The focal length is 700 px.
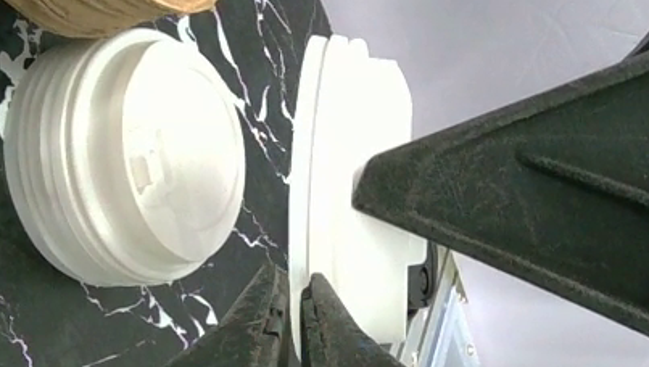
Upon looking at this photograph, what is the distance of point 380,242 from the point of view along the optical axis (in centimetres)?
15.6

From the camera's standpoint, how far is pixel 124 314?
25.9cm

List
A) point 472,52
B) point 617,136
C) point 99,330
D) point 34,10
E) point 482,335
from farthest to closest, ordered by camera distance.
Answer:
point 482,335 → point 472,52 → point 99,330 → point 34,10 → point 617,136

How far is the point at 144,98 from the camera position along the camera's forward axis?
0.219 metres

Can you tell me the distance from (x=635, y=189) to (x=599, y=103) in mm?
19

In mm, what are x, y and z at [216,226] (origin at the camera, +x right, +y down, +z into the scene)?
(-39, 16, 254)

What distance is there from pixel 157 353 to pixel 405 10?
0.288 m

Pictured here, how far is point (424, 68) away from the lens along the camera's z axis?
0.483 meters

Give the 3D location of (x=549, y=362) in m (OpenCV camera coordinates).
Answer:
(0.212, 0.169, 0.656)

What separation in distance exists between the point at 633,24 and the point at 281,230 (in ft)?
0.819

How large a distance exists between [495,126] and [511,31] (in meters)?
0.327

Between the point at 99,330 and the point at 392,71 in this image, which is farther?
the point at 99,330

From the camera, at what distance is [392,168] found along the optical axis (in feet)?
0.499

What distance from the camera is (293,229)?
15.4cm

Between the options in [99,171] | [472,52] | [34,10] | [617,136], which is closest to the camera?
[617,136]

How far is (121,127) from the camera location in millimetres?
208

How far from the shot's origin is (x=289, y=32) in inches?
15.63

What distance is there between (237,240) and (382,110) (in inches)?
7.12

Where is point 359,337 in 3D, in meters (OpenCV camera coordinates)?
(0.005, 0.023, 0.104)

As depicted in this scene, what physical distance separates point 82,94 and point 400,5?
29.1 centimetres

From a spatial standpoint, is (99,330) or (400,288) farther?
(99,330)

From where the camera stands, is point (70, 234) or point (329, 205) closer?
point (329, 205)

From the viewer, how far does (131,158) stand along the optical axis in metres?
0.210
